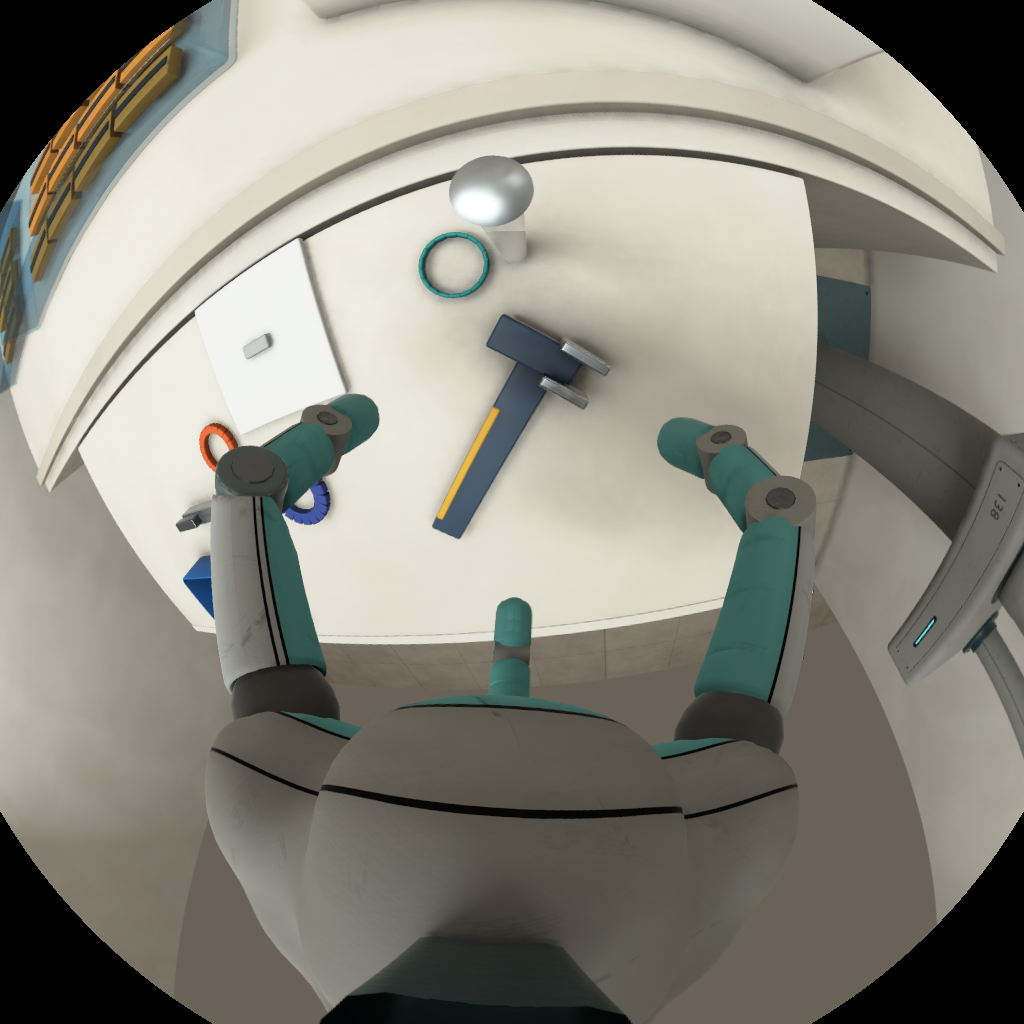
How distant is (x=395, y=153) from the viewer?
0.470 ft

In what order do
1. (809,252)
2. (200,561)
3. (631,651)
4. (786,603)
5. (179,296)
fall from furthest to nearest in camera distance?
(631,651)
(200,561)
(179,296)
(809,252)
(786,603)

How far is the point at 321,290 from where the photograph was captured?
0.201 metres

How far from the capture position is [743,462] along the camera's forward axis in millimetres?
95

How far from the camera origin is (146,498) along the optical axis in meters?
0.322

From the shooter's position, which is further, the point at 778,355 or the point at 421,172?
the point at 778,355

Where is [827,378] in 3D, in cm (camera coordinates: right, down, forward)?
(55.7, -23.6, 42.5)

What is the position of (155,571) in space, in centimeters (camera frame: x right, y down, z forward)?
(-66.0, 11.0, 41.9)

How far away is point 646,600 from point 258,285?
18.55 inches

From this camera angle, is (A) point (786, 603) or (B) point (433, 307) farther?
(B) point (433, 307)

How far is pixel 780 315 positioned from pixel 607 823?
314 mm

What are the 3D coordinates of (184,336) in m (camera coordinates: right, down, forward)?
(-0.311, -0.167, 0.208)

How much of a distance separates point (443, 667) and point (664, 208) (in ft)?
6.517

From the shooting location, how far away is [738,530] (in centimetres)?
30.5

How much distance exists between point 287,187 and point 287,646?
285 millimetres

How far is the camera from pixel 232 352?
21.7 cm

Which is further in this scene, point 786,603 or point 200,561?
point 200,561

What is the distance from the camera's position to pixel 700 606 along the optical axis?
1.201 feet

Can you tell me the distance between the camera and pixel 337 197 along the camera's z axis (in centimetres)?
16.0

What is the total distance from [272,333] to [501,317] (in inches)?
7.18

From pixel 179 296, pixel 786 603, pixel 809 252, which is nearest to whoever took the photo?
pixel 786 603

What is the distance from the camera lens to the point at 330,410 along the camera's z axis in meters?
0.118

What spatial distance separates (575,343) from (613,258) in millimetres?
68
